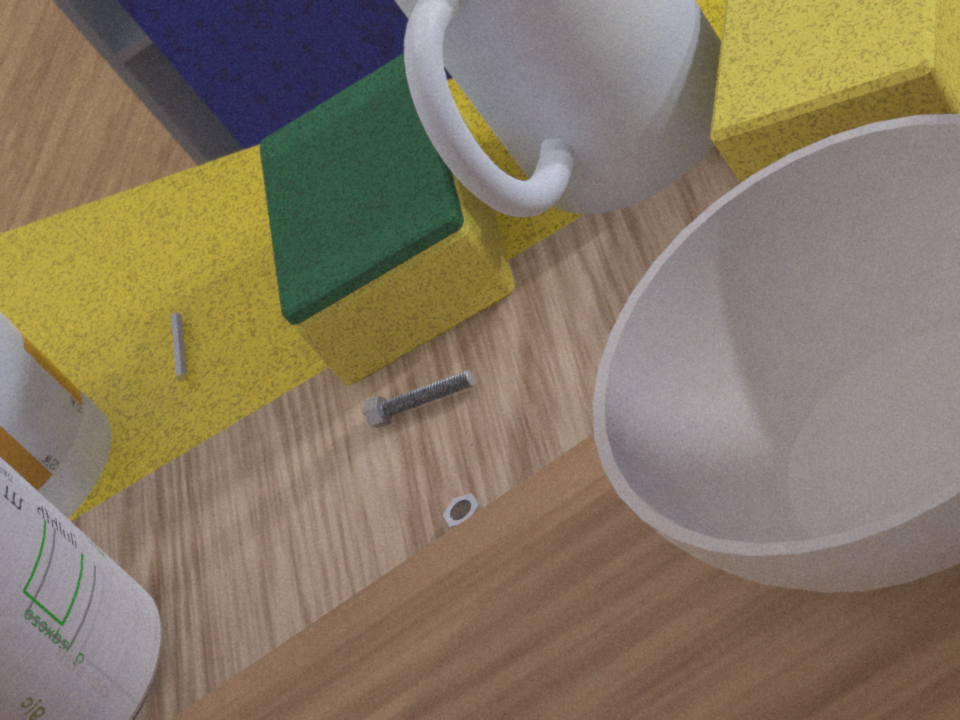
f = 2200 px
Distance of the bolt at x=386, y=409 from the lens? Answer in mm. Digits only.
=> 625
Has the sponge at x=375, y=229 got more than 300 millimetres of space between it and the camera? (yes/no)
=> Yes
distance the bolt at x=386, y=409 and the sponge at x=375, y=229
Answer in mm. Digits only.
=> 52
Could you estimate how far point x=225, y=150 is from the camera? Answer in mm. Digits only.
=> 2392
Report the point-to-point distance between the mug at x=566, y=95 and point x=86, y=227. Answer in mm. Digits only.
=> 254
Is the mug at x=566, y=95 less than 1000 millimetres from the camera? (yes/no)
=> Yes
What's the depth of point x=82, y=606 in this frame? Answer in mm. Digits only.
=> 587
